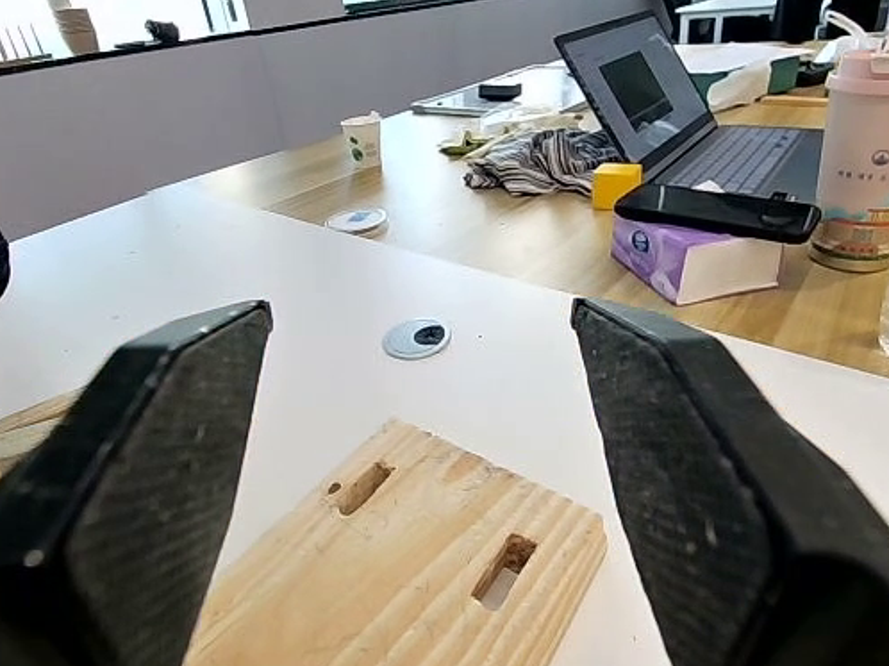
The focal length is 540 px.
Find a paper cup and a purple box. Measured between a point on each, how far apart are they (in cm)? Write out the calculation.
Paper cup: pixel (363, 131), depth ≈ 98.3 cm
Purple box: pixel (684, 265), depth ≈ 46.7 cm
Gap across the image ≈ 42.4 cm
Depth gap = 98.3 - 46.7 = 51.6 cm
Total distance = √(gap across the image² + depth gap²) = √(42.4² + 51.6²) = 66.8 cm
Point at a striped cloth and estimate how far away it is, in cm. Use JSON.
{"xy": [550, 161], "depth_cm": 76.9}
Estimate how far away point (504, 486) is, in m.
0.232
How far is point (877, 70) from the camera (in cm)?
42.4
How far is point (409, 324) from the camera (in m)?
0.489
